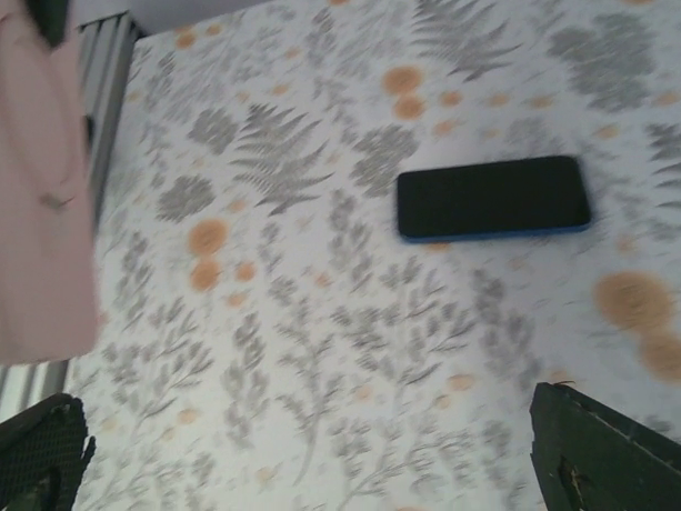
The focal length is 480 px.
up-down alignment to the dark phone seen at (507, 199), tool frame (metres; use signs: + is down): 0.06
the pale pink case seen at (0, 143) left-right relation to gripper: left
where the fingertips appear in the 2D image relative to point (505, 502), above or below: above
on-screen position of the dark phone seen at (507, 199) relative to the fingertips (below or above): above
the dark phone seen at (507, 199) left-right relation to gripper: right
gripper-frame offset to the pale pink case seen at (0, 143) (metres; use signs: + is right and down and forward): [-0.08, -0.04, 0.04]
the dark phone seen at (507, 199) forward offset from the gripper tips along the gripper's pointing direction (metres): 0.29
